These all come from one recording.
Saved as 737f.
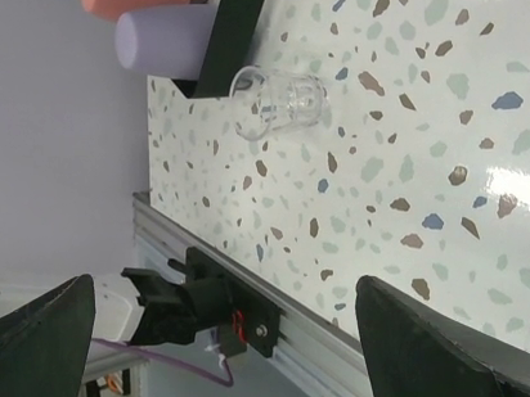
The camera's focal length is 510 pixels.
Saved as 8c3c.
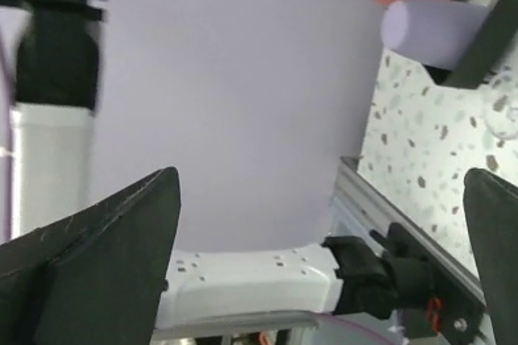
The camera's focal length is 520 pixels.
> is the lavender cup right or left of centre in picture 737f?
left
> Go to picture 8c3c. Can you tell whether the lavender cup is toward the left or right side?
right
